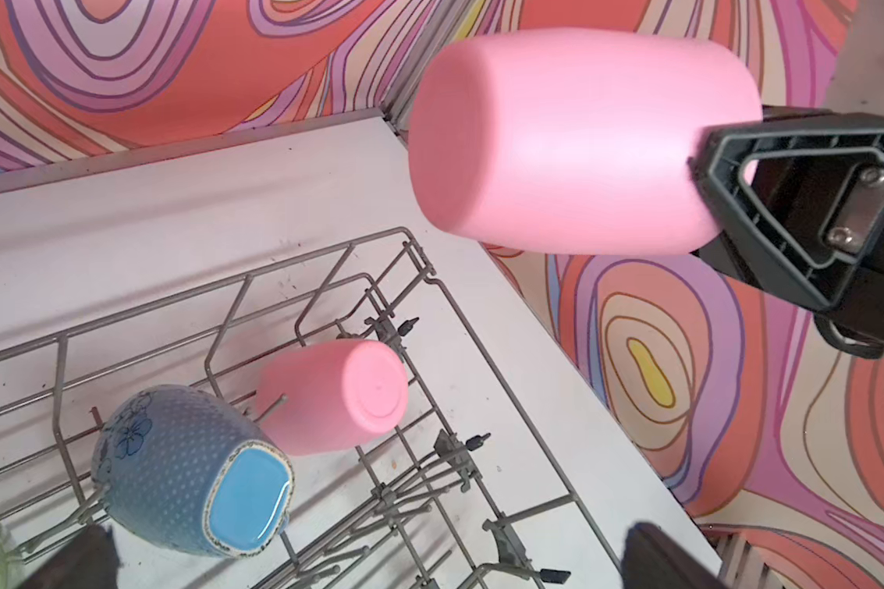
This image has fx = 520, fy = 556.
1. By the rule that equal-sized things look smaller with distance, which of two equal-sized objects at these positions would seem smallest, the pink tumbler near (559, 122) or the light blue mug near (189, 470)?
the light blue mug
2. Which direction should the pink tumbler near (559, 122) be pushed, away from the camera or toward the camera, so it ends up the same distance from the lens as the light blue mug near (189, 470)?
away from the camera
3. Suppose the image is a map with north at the bottom. Is the pink tumbler near (559, 122) north of the opaque pink cup near (341, 379)?
no
4. After a quarter turn clockwise of the image, which of the pink tumbler near (559, 122) or the opaque pink cup near (341, 379) lies closer to the left edge?
the opaque pink cup
5. From the wrist camera's view, on which side of the gripper, left or right, could another object sit without sharing the pink tumbler near (559, 122)'s side?
left
6. To guide a person at the camera from the light blue mug near (189, 470) to the pink tumbler near (559, 122), do I say go left or right?
right
